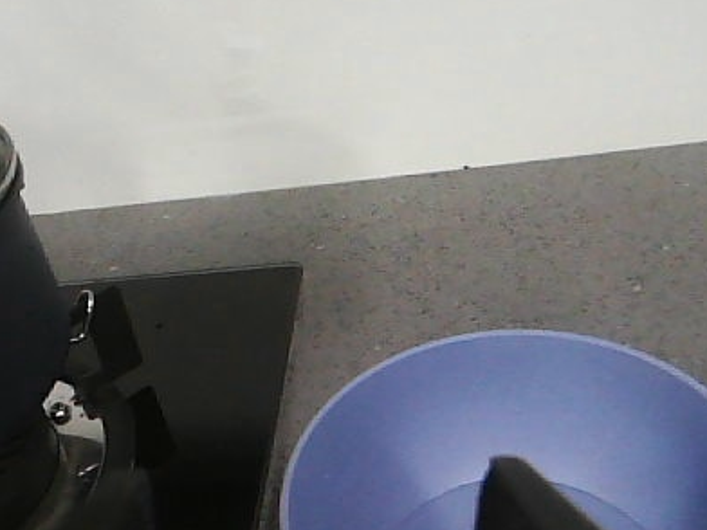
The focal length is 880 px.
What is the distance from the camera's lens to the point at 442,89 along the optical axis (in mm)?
575

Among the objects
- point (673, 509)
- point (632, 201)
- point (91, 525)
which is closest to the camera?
point (91, 525)

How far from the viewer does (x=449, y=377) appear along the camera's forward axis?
36.8 cm

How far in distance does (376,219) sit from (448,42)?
118 millimetres

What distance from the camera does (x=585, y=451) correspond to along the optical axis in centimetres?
35.1

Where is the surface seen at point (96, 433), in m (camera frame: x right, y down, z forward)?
(-0.124, 0.081, 0.419)

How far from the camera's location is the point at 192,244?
0.571 metres

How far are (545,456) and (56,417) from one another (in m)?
0.230

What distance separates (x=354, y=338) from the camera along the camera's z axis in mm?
470

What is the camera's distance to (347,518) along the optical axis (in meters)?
0.329

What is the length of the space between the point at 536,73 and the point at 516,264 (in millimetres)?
140

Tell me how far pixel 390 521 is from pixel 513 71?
1.074 ft

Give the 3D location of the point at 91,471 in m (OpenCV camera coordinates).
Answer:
(-0.121, 0.095, 0.401)

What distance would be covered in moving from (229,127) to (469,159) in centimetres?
16.3

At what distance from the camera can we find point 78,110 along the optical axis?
58.6cm

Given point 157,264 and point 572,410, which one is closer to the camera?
point 572,410

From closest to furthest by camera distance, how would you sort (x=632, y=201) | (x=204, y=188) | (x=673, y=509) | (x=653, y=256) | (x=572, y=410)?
(x=673, y=509), (x=572, y=410), (x=653, y=256), (x=632, y=201), (x=204, y=188)

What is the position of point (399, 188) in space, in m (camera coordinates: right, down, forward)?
(0.031, -0.051, 0.591)

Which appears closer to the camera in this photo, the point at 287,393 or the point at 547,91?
the point at 287,393

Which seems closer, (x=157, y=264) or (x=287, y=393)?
(x=287, y=393)

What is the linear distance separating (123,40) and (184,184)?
0.107 metres

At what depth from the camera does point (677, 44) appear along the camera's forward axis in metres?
0.560

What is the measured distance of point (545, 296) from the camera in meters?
0.477
